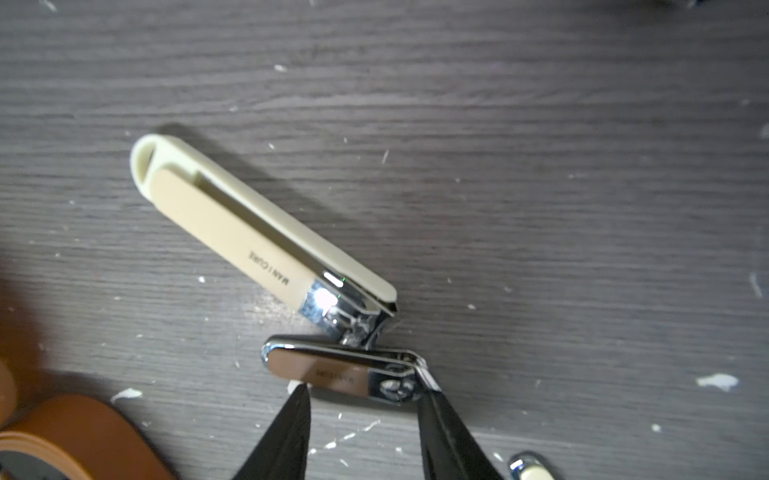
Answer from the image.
Distance from the fingertips to the cream clipper at <249, 233>: 0.07 m.
The small chrome clipper at <333, 373> sits 0.02 m from the gripper's fingertips.
Lining up the fingers on the brown case at <79, 433> means moving them 0.11 m left and 0.02 m down.
